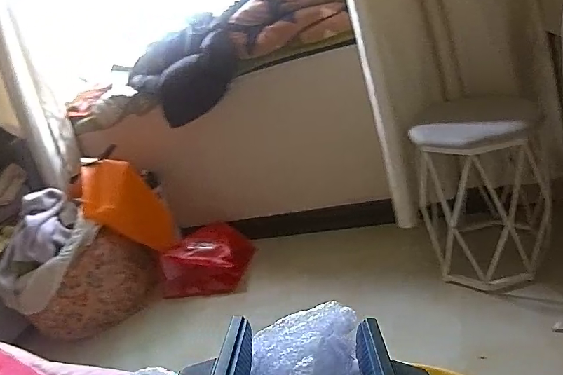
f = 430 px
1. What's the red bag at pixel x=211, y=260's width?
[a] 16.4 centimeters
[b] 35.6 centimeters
[b] 35.6 centimeters
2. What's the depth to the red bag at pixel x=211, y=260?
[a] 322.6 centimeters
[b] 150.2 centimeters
[b] 150.2 centimeters
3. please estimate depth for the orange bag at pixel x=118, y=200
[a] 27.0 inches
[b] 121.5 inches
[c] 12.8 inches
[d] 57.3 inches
[d] 57.3 inches
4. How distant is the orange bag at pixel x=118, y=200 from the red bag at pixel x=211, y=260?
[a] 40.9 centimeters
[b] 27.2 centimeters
[a] 40.9 centimeters
